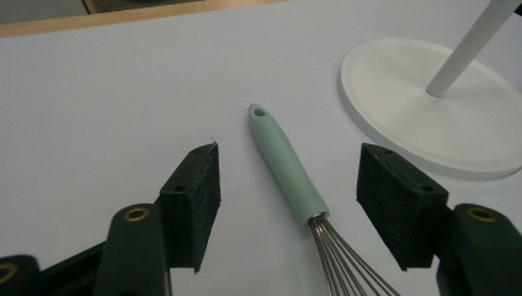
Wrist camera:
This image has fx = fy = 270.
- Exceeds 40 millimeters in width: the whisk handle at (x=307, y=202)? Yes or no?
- no
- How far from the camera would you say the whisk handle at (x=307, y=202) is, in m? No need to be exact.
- 0.18 meters
